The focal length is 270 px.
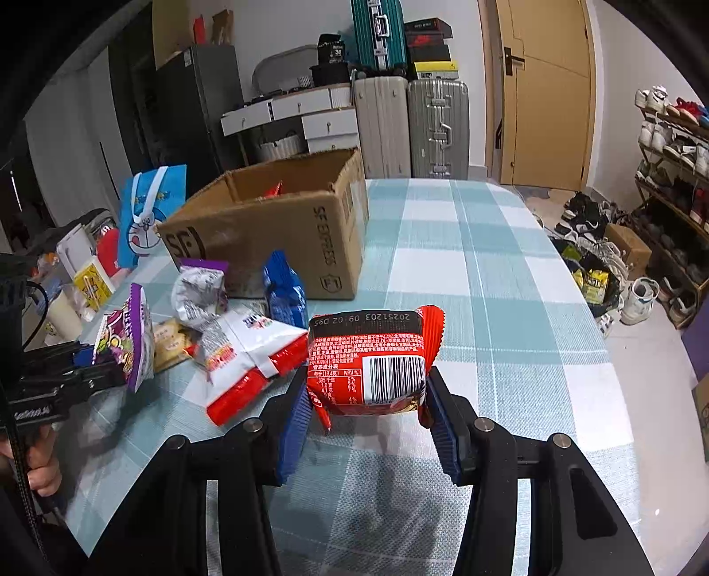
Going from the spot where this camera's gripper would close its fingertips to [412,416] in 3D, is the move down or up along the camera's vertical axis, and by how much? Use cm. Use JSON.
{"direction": "down", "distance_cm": 4.1}

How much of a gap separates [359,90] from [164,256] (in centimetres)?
158.5

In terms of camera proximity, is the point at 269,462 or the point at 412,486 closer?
the point at 269,462

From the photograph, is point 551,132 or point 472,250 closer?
point 472,250

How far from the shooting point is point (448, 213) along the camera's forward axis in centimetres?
40.1

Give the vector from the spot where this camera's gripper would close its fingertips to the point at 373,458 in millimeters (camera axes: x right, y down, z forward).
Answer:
(3, 63, 30)

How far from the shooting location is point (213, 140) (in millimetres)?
1628

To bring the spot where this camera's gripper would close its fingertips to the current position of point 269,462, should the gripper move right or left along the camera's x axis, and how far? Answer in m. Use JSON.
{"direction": "left", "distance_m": 0.027}

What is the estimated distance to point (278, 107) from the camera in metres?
1.480

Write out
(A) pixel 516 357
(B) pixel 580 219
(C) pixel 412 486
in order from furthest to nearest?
1. (B) pixel 580 219
2. (A) pixel 516 357
3. (C) pixel 412 486

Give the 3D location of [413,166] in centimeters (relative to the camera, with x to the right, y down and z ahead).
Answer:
(32.1, -96.0, 167.6)

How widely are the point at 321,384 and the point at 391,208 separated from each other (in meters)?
0.386

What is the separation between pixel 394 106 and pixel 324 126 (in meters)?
0.503

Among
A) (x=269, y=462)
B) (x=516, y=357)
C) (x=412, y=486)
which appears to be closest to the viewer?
(x=269, y=462)

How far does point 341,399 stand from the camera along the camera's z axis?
3.98 inches

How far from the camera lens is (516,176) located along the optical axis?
71.59 inches

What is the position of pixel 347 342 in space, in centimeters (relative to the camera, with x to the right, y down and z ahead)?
(-0.8, 1.5, 11.1)

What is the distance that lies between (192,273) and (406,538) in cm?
27.8

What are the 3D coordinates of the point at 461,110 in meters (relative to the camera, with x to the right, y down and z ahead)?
(0.595, -1.226, 1.304)

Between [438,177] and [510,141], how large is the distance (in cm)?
75.6

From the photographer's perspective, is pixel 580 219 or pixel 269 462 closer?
pixel 269 462

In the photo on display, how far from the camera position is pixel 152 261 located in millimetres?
429

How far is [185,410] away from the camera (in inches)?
7.49

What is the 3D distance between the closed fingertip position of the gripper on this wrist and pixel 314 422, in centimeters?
8.1

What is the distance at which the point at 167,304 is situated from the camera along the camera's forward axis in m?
0.310

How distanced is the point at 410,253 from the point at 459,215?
140 millimetres

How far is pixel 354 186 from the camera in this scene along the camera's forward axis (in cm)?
26.6
